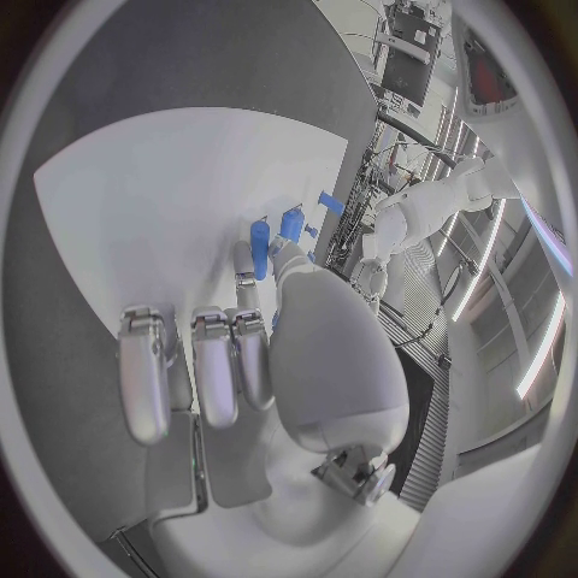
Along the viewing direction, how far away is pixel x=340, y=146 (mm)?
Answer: 244 millimeters
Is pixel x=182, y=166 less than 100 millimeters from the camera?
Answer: yep
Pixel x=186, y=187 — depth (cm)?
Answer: 7.4 centimeters
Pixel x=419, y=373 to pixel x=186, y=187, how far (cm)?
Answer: 172.6 centimeters
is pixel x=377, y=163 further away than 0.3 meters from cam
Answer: yep
